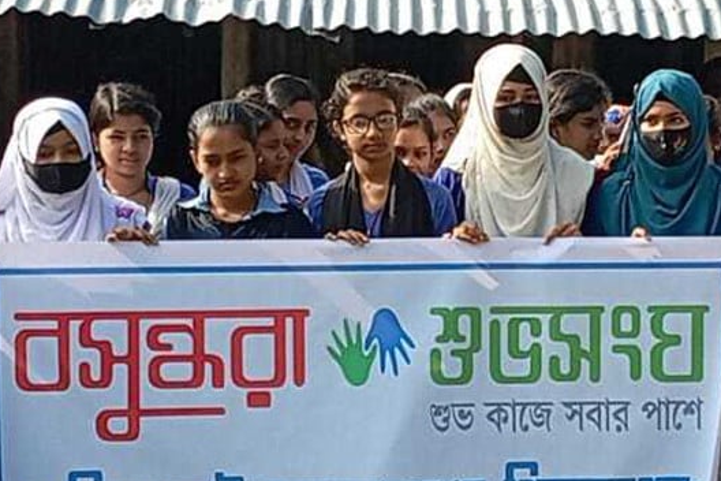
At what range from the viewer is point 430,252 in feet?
12.3

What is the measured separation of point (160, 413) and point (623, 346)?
1222mm

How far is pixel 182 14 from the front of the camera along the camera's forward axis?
673 cm

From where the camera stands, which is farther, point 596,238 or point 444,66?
point 444,66

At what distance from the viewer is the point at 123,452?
3.80 meters

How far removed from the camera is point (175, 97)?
881cm

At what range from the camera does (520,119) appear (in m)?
3.79

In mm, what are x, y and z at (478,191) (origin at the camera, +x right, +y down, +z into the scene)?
(319, -131, 3876)

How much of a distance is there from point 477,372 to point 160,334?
0.83 metres

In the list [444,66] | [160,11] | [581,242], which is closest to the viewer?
[581,242]

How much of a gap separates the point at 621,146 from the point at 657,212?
31 centimetres

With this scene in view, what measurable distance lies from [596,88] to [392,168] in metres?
0.69

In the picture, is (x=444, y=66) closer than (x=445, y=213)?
No

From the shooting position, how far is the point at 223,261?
12.3 feet

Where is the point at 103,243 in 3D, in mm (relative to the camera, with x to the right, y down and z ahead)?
(-648, 9, 3745)

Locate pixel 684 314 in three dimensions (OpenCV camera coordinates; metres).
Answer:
(0.86, 0.20, 3.77)

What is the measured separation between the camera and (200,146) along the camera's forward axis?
12.3 ft

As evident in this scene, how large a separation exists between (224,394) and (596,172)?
119 cm

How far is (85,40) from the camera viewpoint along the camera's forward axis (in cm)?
868

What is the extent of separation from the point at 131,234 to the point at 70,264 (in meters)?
0.18

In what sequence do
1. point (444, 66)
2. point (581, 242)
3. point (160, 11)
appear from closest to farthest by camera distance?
point (581, 242) → point (160, 11) → point (444, 66)

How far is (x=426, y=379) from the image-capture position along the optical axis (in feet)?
12.4

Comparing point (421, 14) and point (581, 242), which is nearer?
point (581, 242)
